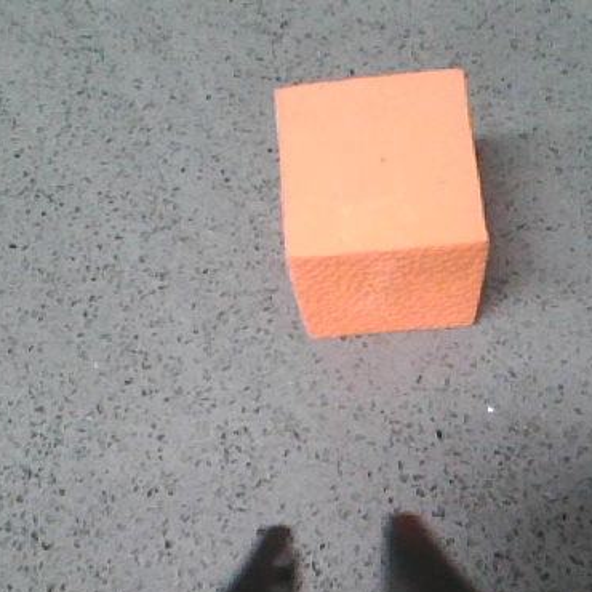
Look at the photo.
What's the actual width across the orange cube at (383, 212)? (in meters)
approx. 0.058 meters

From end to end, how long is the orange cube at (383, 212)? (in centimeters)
approx. 8.3 centimeters

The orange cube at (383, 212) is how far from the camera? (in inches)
approx. 9.0 inches

